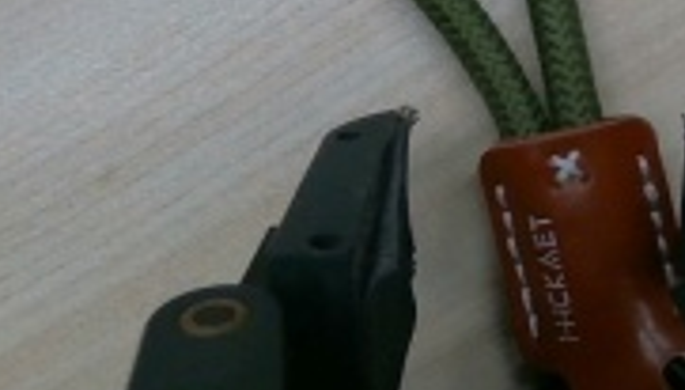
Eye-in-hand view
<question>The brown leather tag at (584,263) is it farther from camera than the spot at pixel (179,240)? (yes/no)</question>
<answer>no</answer>
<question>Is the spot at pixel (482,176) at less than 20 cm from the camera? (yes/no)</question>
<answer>yes</answer>
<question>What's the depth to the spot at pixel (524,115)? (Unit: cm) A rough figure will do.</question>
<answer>12 cm</answer>
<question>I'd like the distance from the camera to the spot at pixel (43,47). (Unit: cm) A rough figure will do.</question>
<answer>13 cm</answer>
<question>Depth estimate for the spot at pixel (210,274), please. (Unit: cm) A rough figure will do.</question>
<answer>13 cm</answer>
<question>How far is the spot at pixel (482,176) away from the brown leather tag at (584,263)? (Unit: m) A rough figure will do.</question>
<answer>0.02 m</answer>
